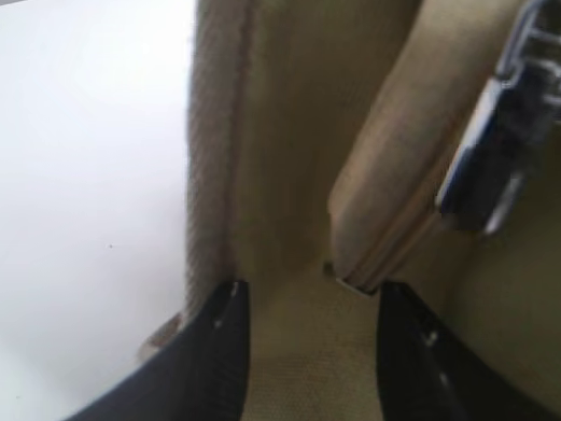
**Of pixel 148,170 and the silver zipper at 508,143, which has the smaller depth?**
It looks like the silver zipper at 508,143 is nearer.

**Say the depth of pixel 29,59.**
Depth: 32.0 cm.

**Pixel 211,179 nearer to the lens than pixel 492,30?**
No.

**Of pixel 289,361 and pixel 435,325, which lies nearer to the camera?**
Should be pixel 435,325.

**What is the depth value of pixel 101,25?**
About 37.3 cm.

